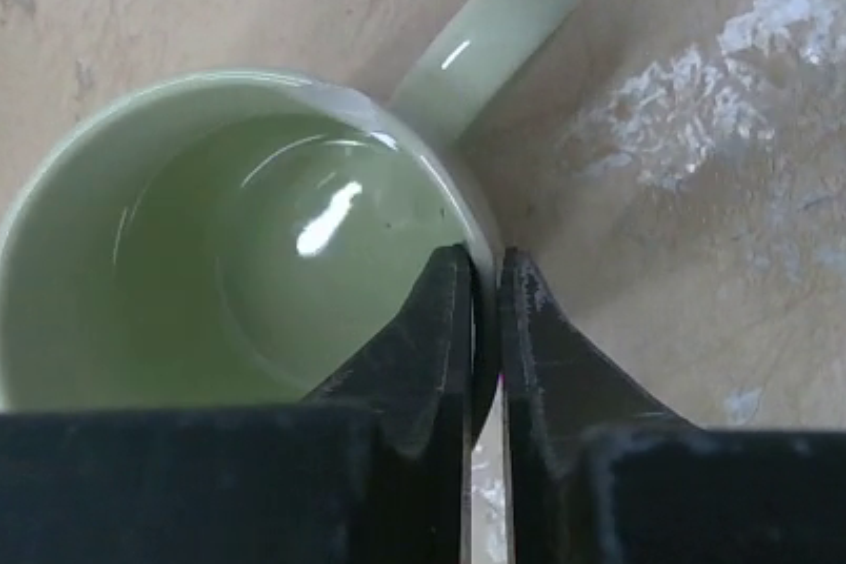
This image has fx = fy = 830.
Q: Does the end effector have to travel left to line up with the green mug?
A. No
B. Yes
A: B
Q: How much farther forward along the tool axis is the green mug than the fingertips? I need it in inches.
A: 0.9 inches
